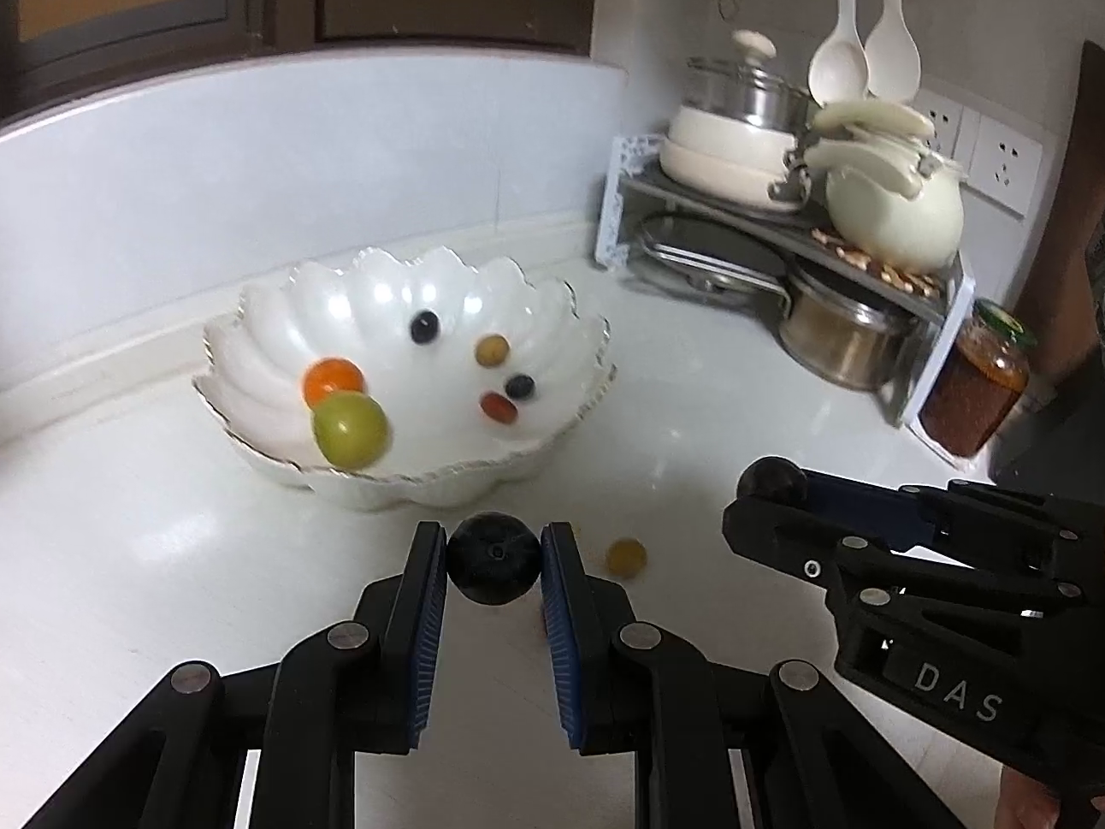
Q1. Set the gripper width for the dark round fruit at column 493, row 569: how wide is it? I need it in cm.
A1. about 2.3 cm

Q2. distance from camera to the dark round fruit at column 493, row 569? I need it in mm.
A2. about 115 mm

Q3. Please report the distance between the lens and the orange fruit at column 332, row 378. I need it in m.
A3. about 0.351 m

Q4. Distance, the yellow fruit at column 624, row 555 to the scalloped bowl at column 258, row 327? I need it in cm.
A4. about 31.3 cm

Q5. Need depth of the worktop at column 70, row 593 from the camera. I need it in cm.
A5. about 23.2 cm

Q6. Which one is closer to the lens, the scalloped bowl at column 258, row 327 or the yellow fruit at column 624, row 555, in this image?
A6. the yellow fruit

